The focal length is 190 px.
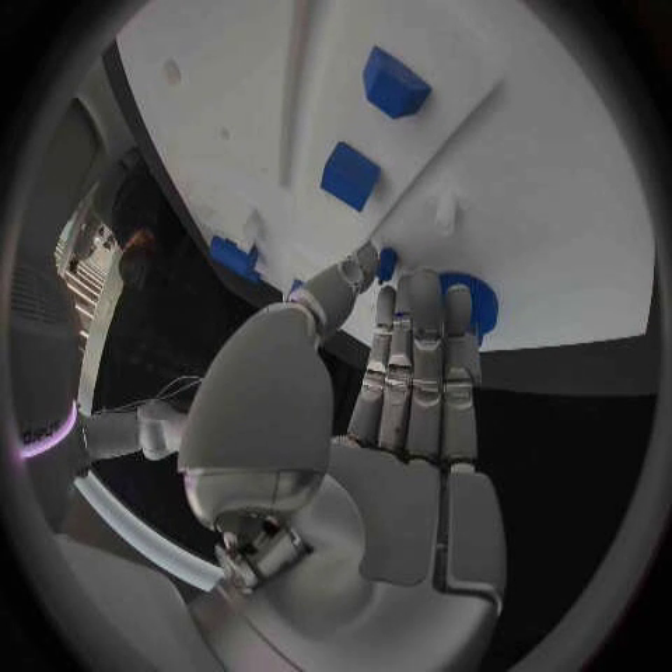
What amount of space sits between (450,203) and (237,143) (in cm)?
12.4

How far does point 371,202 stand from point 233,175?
10.8 cm

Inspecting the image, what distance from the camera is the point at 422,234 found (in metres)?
0.103

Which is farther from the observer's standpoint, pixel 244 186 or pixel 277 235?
pixel 277 235

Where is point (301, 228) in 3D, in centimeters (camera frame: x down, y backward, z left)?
(-7.2, -14.7, 3.0)

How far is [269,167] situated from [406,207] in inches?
3.30

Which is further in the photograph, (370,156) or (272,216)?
(272,216)

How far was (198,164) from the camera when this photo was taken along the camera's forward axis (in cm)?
11.0

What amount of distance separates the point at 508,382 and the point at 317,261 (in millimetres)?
292

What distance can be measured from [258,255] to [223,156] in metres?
0.141

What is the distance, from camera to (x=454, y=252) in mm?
100

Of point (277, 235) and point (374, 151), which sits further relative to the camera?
point (277, 235)

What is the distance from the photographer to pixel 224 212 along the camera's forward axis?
15.3 centimetres

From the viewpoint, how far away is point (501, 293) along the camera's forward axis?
0.101 meters

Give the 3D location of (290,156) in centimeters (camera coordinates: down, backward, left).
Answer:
(-8.6, -9.2, 2.8)

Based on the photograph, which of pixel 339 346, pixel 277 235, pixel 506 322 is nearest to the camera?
pixel 506 322

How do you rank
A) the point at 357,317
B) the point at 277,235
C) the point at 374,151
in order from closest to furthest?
1. the point at 374,151
2. the point at 277,235
3. the point at 357,317

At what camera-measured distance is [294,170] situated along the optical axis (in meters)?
0.100

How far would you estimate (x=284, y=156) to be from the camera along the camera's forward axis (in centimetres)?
8.8

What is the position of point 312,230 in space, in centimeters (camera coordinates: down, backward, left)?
(-6.7, -14.0, 2.0)

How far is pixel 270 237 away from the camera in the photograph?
0.595ft

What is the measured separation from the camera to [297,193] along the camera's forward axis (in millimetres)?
114

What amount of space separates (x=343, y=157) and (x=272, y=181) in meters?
0.062
